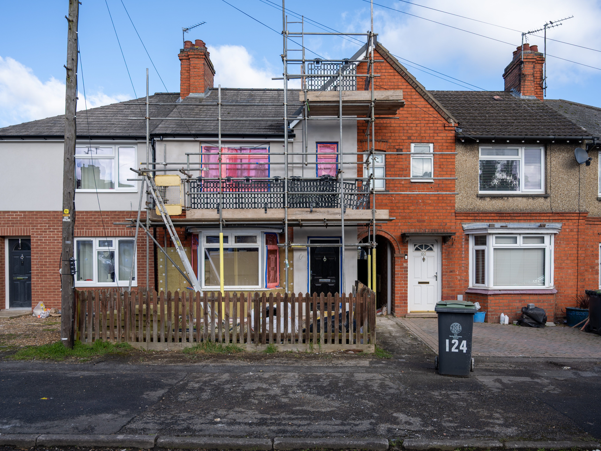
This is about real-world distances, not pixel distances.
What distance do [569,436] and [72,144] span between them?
9373 millimetres

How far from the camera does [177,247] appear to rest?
940 centimetres

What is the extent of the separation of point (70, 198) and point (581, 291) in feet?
46.1

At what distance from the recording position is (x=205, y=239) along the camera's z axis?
11.8 m

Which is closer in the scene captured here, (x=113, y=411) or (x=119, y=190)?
(x=113, y=411)

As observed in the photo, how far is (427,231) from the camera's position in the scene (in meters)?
12.1

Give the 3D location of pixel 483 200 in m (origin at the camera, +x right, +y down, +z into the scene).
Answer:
(5.65, -0.78, 12.37)

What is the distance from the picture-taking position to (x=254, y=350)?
8036 mm

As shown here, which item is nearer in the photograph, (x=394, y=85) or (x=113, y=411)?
(x=113, y=411)

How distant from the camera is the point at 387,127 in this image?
12392 millimetres

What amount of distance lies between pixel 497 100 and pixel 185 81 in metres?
11.3

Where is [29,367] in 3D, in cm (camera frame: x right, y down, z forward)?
(-472, 248, 727)

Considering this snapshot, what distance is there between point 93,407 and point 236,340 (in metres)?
3.06

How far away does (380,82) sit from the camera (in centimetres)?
1257

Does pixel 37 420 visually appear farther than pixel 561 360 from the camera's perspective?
No

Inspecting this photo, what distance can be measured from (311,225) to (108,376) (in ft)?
20.0

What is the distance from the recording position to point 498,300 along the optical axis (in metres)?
11.8

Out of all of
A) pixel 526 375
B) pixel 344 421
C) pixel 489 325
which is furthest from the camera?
pixel 489 325

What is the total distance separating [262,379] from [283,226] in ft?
18.4

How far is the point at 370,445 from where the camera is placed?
4.43m

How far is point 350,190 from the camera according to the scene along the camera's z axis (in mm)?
11185

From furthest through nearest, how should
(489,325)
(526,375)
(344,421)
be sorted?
(489,325)
(526,375)
(344,421)

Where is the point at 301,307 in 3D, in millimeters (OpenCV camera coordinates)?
(29, 1576, 7867)
